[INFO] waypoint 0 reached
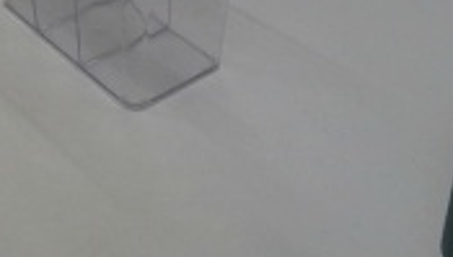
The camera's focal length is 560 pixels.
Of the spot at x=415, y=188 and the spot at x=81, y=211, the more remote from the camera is the spot at x=415, y=188.
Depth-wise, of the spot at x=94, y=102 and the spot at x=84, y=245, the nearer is the spot at x=84, y=245.
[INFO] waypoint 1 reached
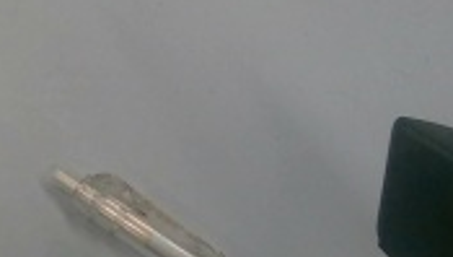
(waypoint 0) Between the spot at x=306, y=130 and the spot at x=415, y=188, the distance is 1.9 inches.
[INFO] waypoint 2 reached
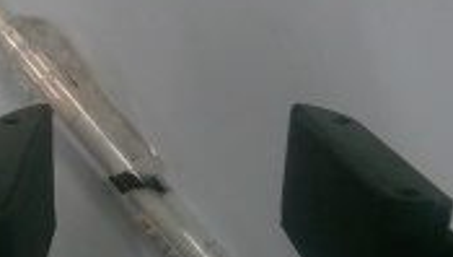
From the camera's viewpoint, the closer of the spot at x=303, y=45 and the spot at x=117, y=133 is the spot at x=117, y=133.
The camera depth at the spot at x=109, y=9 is 5.6 inches.
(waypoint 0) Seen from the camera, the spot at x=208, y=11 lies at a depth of 10.1 inches.
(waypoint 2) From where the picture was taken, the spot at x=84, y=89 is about 5.3 inches away.
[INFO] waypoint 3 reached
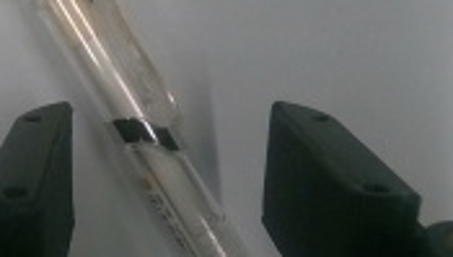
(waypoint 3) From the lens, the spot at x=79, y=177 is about 4.5 inches away.
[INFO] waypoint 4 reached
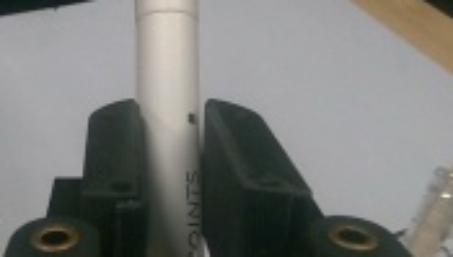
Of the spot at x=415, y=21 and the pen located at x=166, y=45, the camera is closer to the pen located at x=166, y=45.
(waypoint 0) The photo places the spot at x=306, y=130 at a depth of 10.3 inches.
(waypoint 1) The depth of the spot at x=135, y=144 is 7.5 inches.
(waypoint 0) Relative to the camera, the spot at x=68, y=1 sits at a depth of 9.8 inches.
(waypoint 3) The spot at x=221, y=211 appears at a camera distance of 4.8 inches.
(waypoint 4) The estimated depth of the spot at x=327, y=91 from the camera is 16.5 inches.
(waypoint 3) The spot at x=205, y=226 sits 4.5 inches from the camera.
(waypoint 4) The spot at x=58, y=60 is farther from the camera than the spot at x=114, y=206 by 12.9 inches.
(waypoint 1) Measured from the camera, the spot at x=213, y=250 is 7.0 inches away.
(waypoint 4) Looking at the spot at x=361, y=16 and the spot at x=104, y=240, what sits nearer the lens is the spot at x=104, y=240.
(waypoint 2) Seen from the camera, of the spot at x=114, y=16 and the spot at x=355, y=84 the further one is the spot at x=355, y=84.
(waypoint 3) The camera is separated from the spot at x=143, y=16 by 4.5 inches.
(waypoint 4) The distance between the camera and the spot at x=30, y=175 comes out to 12.3 inches.
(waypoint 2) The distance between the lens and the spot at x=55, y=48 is 5.2 inches.
